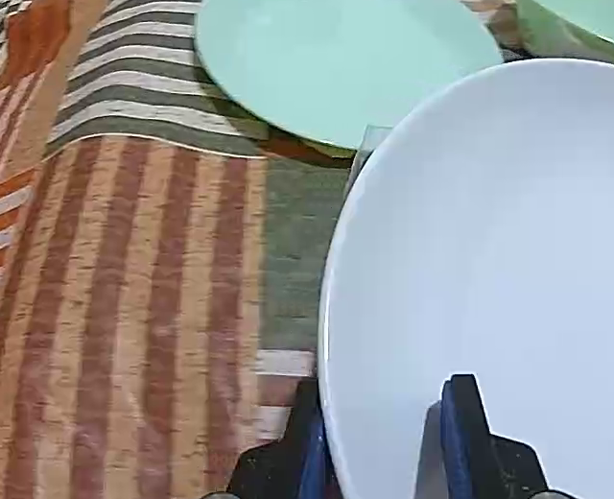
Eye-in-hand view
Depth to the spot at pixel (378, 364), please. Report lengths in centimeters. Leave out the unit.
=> 11.7
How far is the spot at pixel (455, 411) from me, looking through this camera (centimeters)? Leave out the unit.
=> 10.3
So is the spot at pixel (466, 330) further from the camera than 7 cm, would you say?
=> yes
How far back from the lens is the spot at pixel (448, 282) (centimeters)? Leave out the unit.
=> 13.5
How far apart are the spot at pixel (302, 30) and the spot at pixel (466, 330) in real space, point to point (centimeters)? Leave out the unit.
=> 26.1
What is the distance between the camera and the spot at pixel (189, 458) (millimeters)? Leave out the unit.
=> 194
